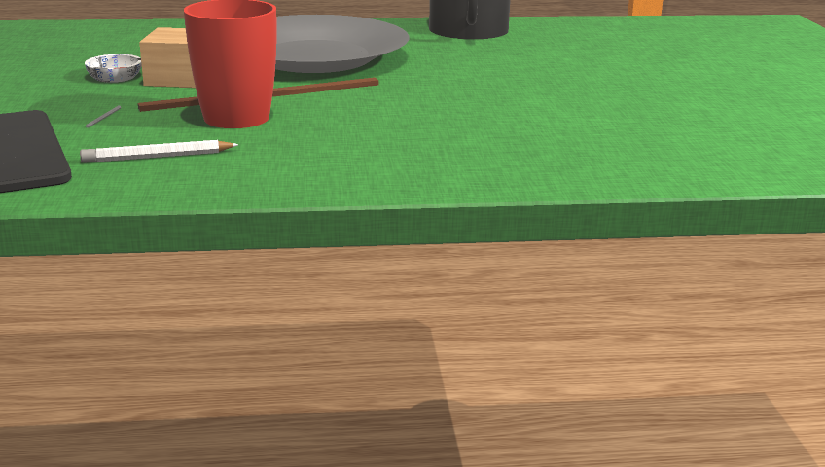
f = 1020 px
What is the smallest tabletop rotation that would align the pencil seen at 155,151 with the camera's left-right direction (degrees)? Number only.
15
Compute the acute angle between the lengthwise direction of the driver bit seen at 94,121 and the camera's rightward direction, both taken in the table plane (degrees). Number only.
76
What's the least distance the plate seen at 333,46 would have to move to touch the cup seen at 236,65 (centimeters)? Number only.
7.3
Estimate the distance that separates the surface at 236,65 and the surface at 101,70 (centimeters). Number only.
19.2
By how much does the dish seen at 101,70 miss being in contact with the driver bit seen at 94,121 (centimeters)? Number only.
7.2
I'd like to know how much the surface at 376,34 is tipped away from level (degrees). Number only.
26
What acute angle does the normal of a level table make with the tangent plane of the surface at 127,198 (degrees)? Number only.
90
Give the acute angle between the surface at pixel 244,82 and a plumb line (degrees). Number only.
7
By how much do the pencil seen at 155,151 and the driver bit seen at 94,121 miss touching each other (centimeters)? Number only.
7.3
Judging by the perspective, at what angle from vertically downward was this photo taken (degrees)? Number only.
65
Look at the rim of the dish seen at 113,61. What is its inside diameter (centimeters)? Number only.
4.4
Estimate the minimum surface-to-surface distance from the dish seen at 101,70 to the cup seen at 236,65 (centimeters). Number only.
11.7
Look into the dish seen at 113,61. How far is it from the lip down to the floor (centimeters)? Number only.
1.2
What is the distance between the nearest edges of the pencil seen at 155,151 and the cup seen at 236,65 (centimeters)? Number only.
4.8
